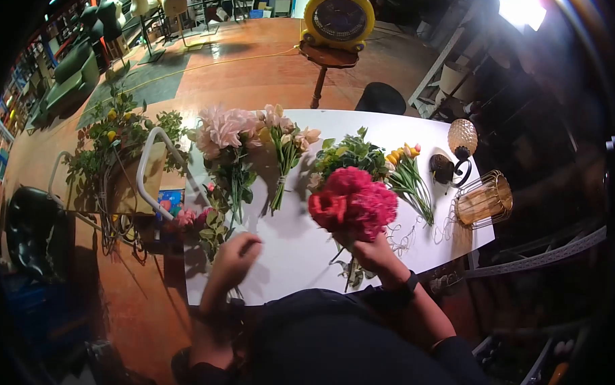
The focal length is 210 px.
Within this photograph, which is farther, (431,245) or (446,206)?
(446,206)

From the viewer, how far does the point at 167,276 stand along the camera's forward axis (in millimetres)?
1052

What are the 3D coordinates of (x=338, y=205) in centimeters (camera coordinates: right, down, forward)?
(3.9, 1.6, 26.2)

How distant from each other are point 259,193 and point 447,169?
78.1cm

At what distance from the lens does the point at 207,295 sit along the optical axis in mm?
310

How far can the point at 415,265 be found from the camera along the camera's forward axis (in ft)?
2.107

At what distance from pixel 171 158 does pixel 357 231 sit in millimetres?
731

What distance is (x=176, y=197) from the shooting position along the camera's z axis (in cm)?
75.6

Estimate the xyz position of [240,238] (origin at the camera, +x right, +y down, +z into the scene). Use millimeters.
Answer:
(-125, 86, 370)

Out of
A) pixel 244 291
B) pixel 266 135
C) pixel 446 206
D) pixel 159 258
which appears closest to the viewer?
pixel 244 291

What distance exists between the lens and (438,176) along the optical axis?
2.568ft

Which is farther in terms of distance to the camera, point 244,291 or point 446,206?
point 446,206

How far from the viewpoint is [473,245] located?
72.2 centimetres

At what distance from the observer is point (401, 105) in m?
1.342

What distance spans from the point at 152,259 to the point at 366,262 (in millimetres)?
1548

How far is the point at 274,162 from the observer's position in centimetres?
68.7

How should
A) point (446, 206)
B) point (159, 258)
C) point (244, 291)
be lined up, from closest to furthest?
point (244, 291) → point (446, 206) → point (159, 258)

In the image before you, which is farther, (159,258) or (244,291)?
(159,258)

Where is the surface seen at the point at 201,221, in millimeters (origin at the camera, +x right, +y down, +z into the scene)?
(-319, 88, 562)

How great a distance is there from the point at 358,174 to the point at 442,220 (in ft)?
2.236

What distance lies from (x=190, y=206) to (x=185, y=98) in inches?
64.97

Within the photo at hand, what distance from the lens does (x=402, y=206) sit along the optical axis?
71.6cm

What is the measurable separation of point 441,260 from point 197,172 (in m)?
0.969
